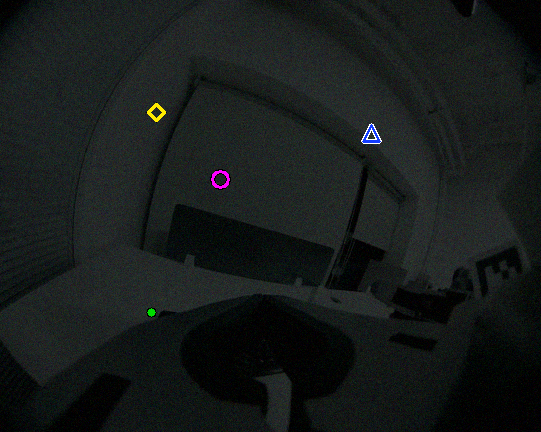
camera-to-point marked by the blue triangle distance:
0.833m.
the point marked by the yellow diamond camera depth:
0.468m.
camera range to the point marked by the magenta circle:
0.714m.
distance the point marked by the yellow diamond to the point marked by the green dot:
0.793m.
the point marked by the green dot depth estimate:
0.255m.
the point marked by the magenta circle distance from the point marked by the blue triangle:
1.045m.
